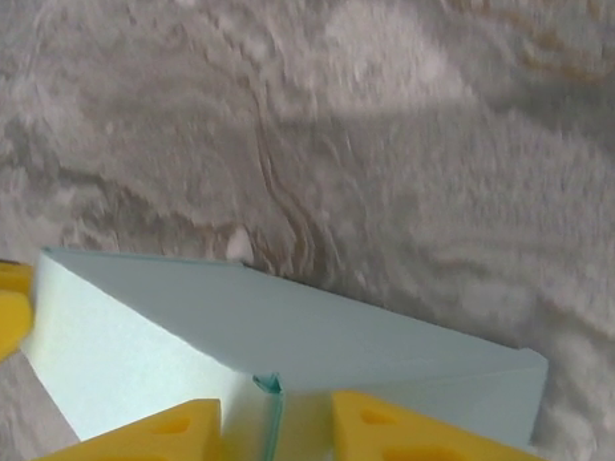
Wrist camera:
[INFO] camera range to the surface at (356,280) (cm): 22.1
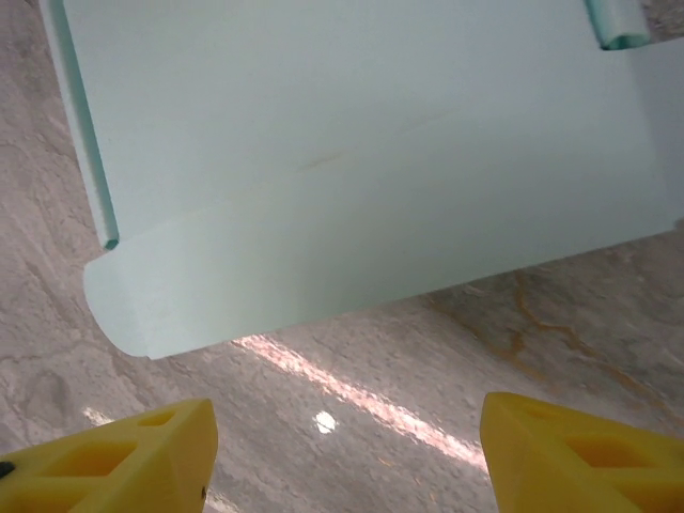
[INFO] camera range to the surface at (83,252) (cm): 19.7
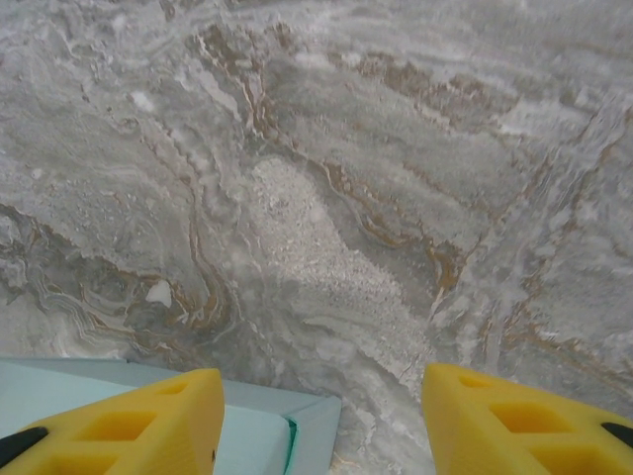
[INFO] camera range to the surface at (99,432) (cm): 6.9
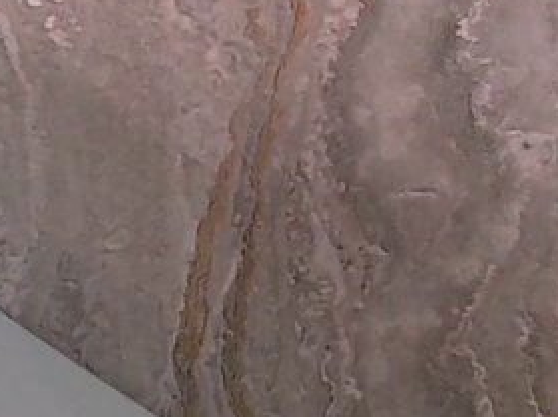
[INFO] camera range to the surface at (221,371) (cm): 10.9
